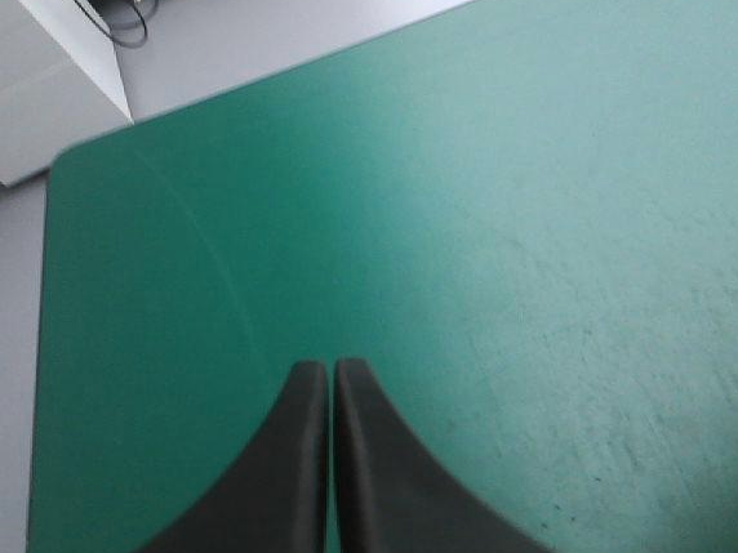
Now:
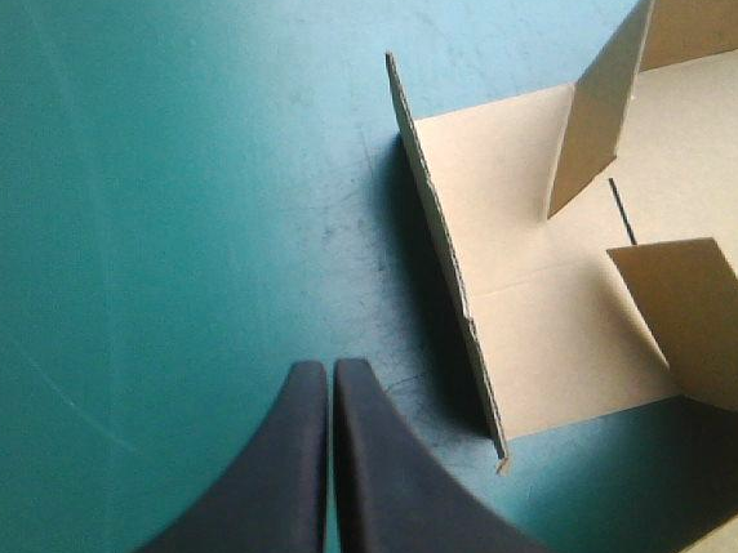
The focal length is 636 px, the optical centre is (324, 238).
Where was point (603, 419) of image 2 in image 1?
out of view
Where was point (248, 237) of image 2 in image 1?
hidden
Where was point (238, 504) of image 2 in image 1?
on the gripper
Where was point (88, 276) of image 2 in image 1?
hidden
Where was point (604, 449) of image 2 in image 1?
out of view
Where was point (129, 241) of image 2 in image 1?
hidden
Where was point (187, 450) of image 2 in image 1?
out of view
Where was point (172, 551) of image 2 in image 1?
on the gripper
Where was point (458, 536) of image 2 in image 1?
on the gripper
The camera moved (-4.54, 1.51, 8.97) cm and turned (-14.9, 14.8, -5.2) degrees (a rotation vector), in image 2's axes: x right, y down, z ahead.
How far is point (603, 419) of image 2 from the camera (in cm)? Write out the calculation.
Same point in image 1: out of view, so can't triangulate
Estimated depth ≈ 31.4 cm
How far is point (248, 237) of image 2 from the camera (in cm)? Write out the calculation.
Same point in image 1: hidden, so can't triangulate
Estimated depth ≈ 32.5 cm
